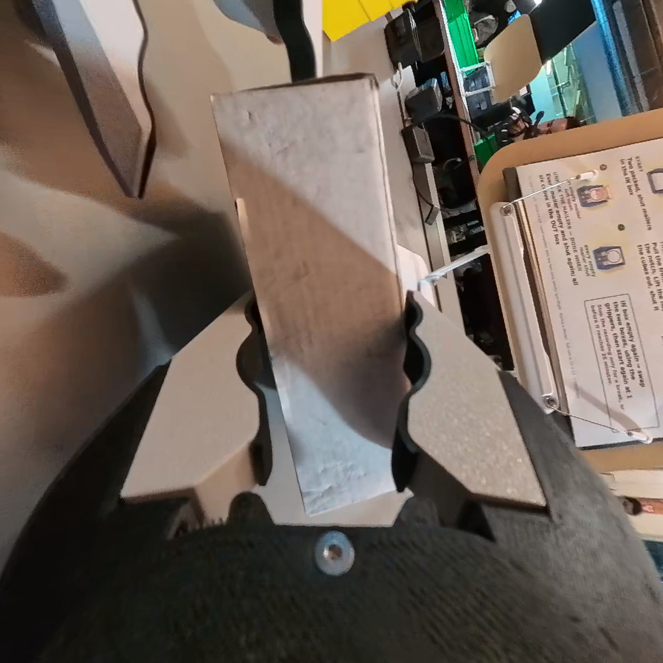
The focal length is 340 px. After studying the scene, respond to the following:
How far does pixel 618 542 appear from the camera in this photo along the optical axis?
0.182ft

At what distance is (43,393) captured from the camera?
12.2 cm

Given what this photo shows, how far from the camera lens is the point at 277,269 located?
0.113 meters

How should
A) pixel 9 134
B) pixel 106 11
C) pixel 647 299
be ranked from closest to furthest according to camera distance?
pixel 106 11
pixel 9 134
pixel 647 299

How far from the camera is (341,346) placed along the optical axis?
12.2 cm

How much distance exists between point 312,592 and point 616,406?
383mm

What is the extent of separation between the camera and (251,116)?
10.2 centimetres

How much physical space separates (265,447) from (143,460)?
0.024 m

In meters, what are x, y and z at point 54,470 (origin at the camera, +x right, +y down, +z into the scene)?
(-0.097, 0.048, 0.121)

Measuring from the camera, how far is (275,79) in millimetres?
282

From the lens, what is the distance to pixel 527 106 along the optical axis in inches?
98.96

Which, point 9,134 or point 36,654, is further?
point 9,134

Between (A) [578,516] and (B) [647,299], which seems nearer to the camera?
(A) [578,516]

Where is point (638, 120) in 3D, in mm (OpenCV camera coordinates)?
(310, -214, 329)

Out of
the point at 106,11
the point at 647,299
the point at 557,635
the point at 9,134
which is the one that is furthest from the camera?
the point at 647,299

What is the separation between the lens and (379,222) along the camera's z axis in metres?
0.113

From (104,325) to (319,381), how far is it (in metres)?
0.094

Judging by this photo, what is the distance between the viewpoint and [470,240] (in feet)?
6.616

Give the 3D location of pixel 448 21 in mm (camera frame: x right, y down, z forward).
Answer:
(681, -1803, 1885)

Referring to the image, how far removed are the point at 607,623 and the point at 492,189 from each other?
379 millimetres

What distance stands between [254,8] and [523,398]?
0.204m

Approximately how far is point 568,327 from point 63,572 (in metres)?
0.384

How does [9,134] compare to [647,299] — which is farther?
[647,299]
